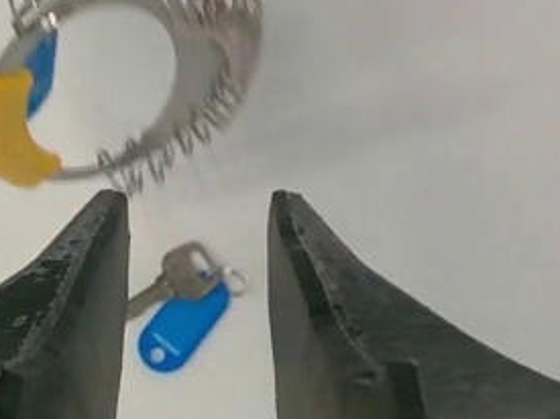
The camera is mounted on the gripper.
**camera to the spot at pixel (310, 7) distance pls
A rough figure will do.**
Around 0.44 metres.

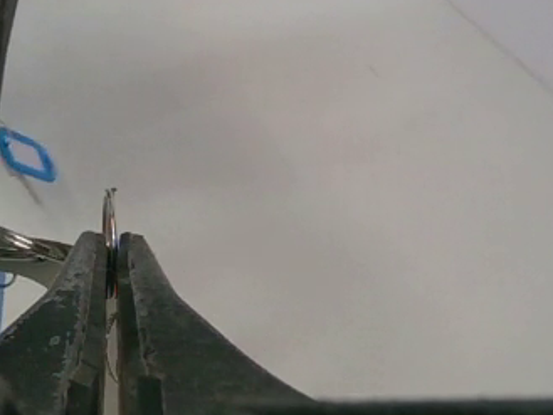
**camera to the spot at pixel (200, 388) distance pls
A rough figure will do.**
Around 0.08 metres.

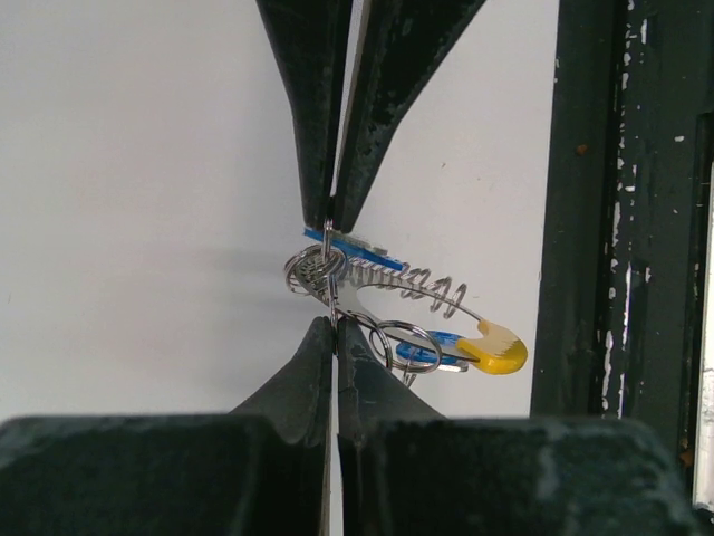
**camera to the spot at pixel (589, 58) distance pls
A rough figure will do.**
Around 0.32 metres.

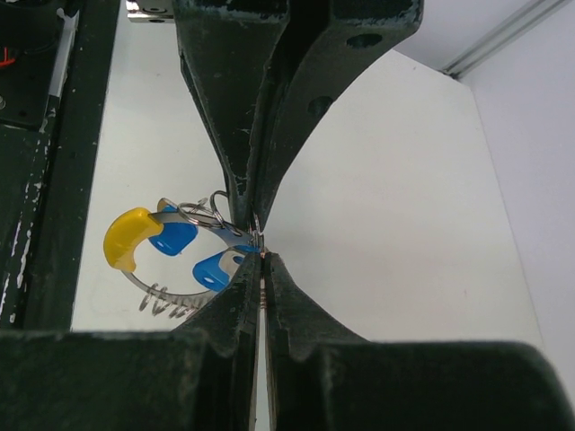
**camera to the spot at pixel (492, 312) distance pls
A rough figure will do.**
Around 0.61 metres.

